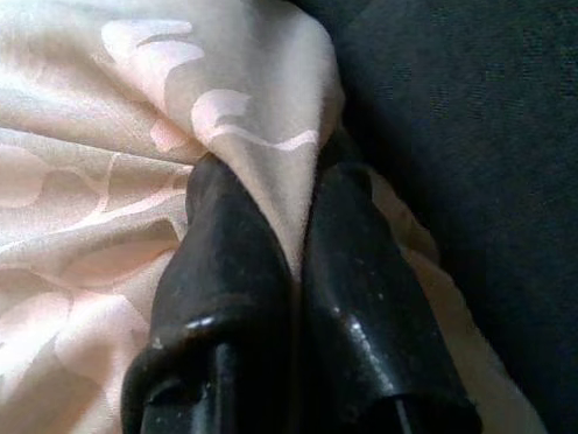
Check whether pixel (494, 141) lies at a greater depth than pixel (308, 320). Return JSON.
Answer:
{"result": true}
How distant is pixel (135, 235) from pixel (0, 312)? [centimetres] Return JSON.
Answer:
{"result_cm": 2.9}
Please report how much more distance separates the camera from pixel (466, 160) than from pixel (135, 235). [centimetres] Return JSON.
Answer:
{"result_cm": 10.1}
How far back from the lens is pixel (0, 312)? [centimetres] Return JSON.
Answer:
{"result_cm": 8.4}
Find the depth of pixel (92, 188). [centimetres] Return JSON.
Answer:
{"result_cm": 9.3}
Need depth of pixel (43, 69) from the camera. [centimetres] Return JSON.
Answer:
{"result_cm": 9.9}
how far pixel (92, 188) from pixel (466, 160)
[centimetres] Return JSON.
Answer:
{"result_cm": 14.6}
